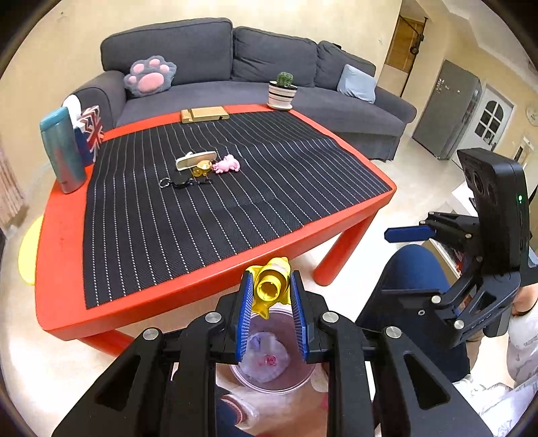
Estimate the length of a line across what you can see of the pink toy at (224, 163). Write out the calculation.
Actual span ~ 4.6 cm
Endpoints: (212, 165), (239, 162)
Span in the image = sqrt((239 - 212)**2 + (165 - 162)**2) = 27 px
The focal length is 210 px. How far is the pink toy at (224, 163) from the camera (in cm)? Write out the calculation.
Depth = focal length * actual span / span in the image = 210 * 4.6 / 27 = 35.8 cm
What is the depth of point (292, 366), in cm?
50.0
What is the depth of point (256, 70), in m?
1.028
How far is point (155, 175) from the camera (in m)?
0.304
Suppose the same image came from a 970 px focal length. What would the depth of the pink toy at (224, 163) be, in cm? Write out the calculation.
Depth = focal length * actual span / span in the image = 970 * 4.6 / 27 = 165.3 cm
